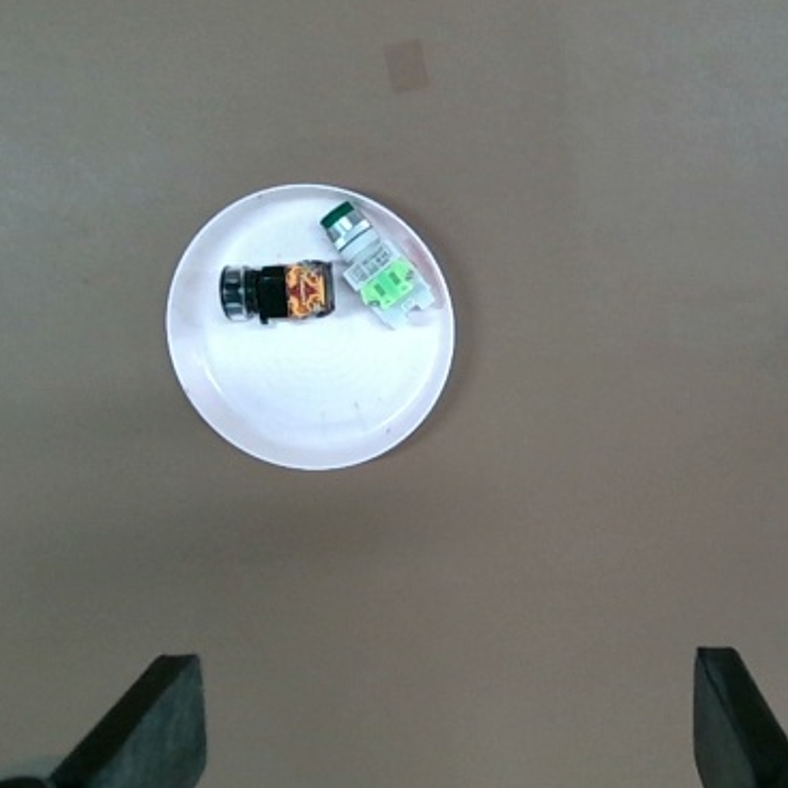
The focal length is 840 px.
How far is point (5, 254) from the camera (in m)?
0.545
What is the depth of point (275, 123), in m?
0.530
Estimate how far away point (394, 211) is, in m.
0.538
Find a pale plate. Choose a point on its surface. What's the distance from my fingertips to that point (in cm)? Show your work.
Where the fingertips would meet: at (454, 669), depth ~ 16.4 cm
Pale plate: at (320, 394), depth ~ 55.6 cm
Ahead = object depth - fingertip depth = 55.6 - 16.4 = 39.2 cm
Right of the fingertips ~ -11.4 cm
Down from the fingertips ~ -3.6 cm
Distance = sqrt(ahead**2 + right**2 + down**2) = sqrt(39.2**2 + (-11.4)**2 + (-3.6)**2) = 41.0 cm
